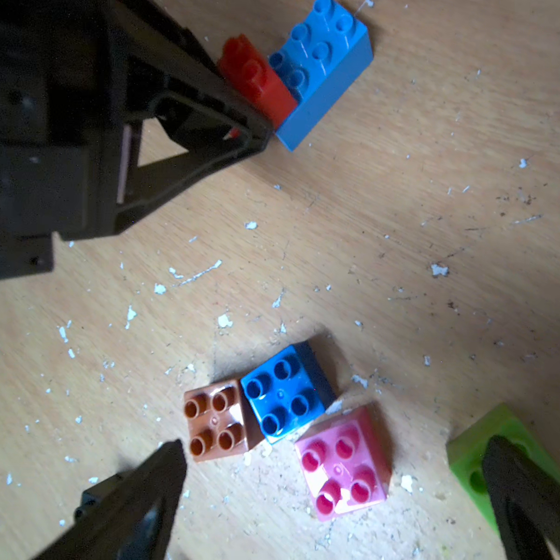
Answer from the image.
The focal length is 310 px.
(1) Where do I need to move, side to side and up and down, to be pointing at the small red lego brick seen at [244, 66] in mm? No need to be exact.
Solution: 36 millimeters left and 103 millimeters up.
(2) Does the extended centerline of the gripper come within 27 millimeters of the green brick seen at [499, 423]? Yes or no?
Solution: No.
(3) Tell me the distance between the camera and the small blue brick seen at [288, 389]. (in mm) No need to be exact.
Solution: About 142 millimeters.
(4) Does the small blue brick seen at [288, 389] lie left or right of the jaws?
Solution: Left.
